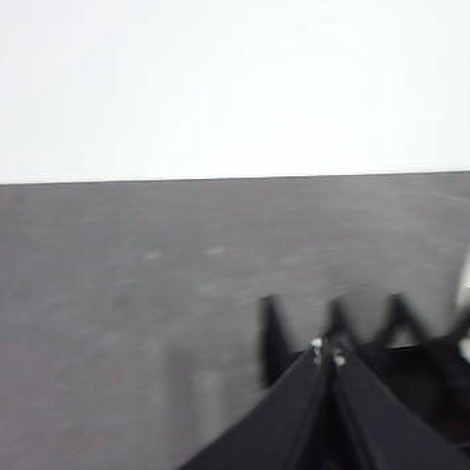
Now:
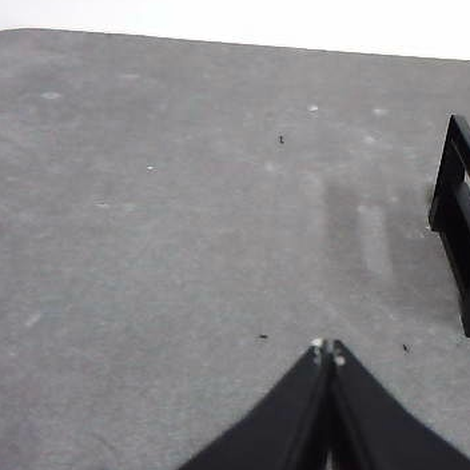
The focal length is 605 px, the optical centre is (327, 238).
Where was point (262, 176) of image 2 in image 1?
[102, 352]
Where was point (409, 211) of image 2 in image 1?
[241, 369]
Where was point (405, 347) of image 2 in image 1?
out of view
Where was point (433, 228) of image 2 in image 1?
[261, 385]
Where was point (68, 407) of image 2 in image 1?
out of view
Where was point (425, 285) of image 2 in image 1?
hidden
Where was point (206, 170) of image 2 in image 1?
[45, 353]
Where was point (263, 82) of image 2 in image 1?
[100, 230]
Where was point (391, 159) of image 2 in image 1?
[225, 309]
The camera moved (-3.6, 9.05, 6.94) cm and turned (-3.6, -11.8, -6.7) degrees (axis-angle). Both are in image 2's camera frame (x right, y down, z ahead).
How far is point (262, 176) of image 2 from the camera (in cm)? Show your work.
In image 1: (102, 352)
Lens distortion: small
Corrected for the turn = (102, 352) rotated by (3.6, 11.8, 6.7) degrees = (228, 290)
Shift in y = 290 - 176 = 114 px
Pixels from centre = 290 - 238 = 52 px
Depth = (focal length * move down - pixels from centre * move ahead) / shift = (605 * 9.05 - 52 * 6.94) / 114 = (5475.25 - 360.88) / 114 = 5114.37 / 114 = 44.9 cm
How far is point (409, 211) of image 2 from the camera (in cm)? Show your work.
In image 1: (241, 369)
Lens distortion: small
Corrected for the turn = (241, 369) rotated by (3.6, 11.8, 6.7) degrees = (354, 325)
Shift in y = 325 - 211 = 114 px
Pixels from centre = 325 - 238 = 87 px
Depth = (focal length * move down - pixels from centre * move ahead) / shift = (605 * 9.05 - 87 * 6.94) / 114 = (5475.25 - 603.78) / 114 = 4871.47 / 114 = 42.7 cm
